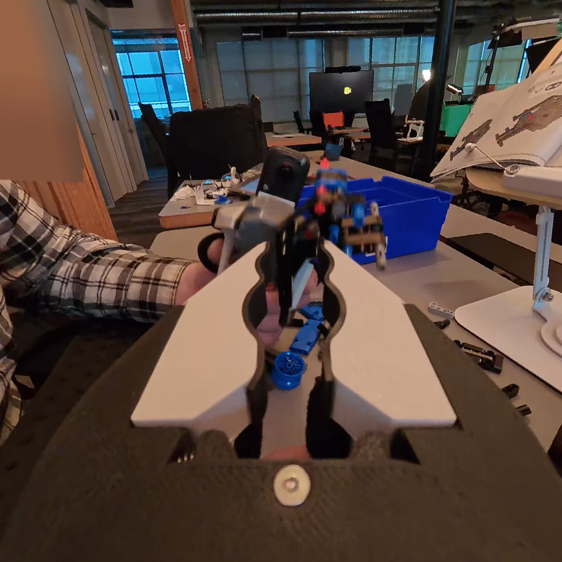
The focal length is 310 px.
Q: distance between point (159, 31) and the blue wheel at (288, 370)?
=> 650.2 cm.
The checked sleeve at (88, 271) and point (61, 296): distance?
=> 4.2 cm.
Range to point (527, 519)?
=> 4.8 cm.
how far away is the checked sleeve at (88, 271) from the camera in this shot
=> 36.6 cm.
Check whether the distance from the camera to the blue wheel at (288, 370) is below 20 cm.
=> No.
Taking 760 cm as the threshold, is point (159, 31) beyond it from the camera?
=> No.
